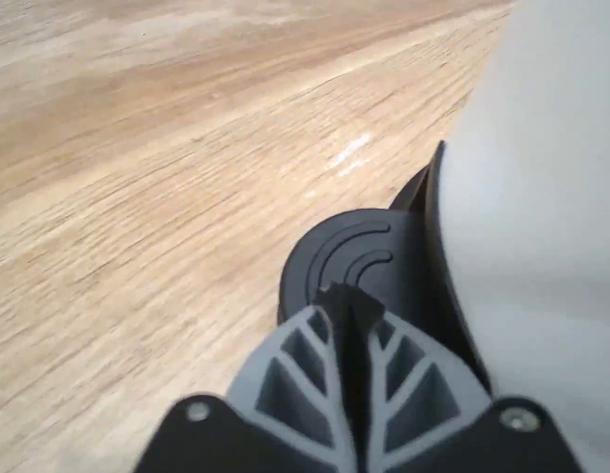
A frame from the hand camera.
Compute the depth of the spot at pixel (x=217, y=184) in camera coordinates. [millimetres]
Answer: Around 163 mm.
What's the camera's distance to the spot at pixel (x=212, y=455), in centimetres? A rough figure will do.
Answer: I'd estimate 7 cm.
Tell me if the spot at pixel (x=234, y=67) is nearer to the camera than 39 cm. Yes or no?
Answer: yes
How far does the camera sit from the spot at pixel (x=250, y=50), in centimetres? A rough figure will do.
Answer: It's about 21 cm away.
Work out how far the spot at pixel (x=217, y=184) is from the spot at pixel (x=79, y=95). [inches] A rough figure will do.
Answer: My estimate is 3 in.
